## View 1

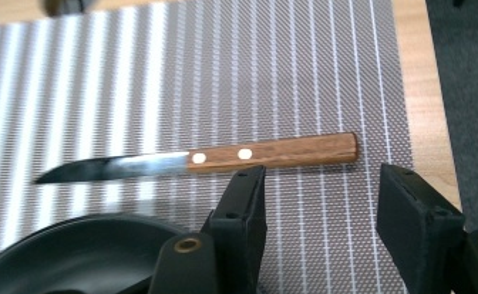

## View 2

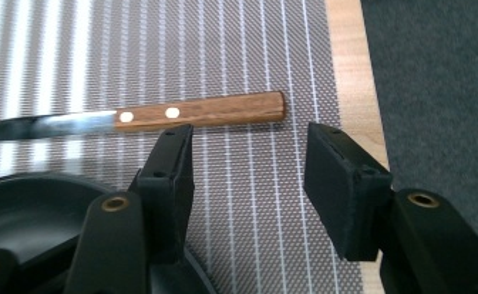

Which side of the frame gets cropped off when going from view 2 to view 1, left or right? Right.
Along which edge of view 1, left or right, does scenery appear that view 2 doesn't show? Left.
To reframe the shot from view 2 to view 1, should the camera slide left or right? Left.
